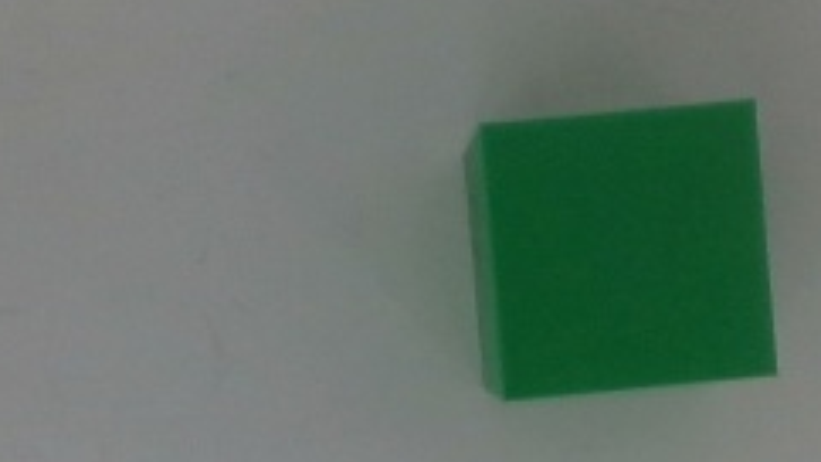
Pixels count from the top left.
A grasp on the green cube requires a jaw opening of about 5.0 cm.
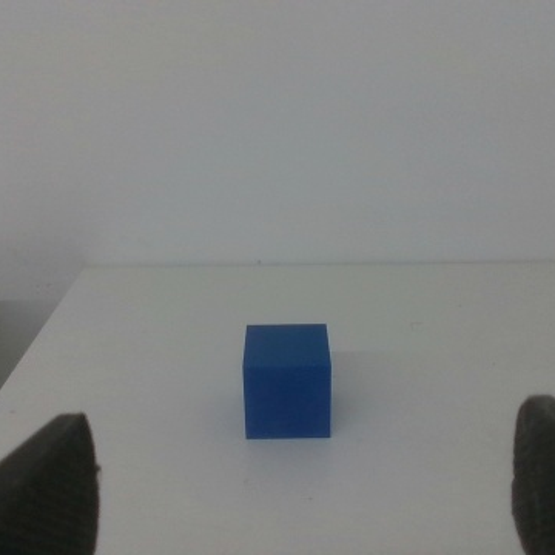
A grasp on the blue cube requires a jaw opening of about 5.0 cm.
